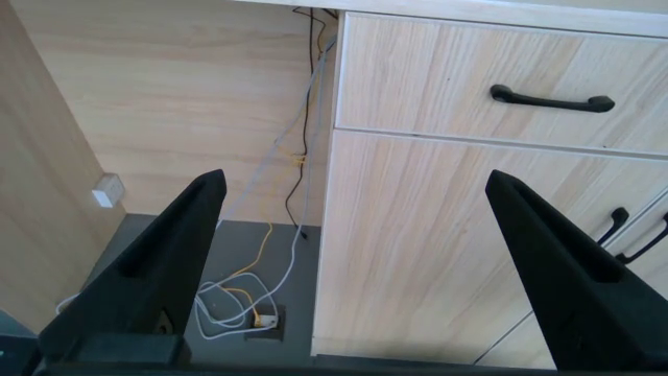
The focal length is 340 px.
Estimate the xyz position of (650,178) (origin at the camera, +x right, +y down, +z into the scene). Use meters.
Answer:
(0.373, -0.028, 0.423)

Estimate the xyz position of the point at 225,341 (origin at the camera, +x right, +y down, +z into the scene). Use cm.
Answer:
(-31.3, 40.2, 102.4)

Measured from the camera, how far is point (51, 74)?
90.1cm

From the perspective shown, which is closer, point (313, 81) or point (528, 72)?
point (528, 72)

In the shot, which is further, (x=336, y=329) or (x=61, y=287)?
(x=61, y=287)

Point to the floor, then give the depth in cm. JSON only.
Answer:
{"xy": [223, 305], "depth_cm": 108.0}

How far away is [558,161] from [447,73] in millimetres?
184

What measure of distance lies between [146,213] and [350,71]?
3.875 feet

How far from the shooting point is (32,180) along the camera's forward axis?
879 mm

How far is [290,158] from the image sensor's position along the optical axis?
41.50 inches

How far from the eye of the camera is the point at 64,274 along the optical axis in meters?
1.01

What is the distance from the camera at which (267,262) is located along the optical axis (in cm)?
117.2

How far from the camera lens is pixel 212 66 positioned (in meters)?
0.86

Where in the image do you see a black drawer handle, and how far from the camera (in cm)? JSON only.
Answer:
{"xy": [551, 101], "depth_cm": 34.1}

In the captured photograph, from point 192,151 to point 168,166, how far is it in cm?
11.1

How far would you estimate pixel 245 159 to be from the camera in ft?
3.51

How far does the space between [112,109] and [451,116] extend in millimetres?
959

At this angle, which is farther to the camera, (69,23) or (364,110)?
(69,23)

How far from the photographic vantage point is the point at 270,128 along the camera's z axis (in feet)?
3.22
